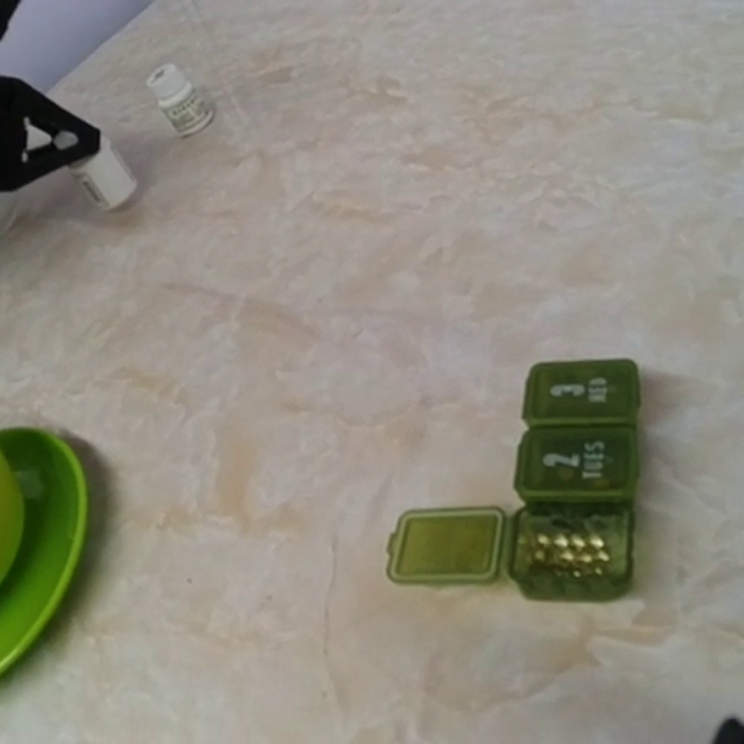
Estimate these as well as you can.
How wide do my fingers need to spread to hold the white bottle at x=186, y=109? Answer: 30 mm.
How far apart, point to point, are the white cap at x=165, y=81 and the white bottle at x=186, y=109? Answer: 27 mm.
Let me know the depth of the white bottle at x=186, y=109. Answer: 562 mm.
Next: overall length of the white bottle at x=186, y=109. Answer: 55 mm.
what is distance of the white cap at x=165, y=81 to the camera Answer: 545 mm.
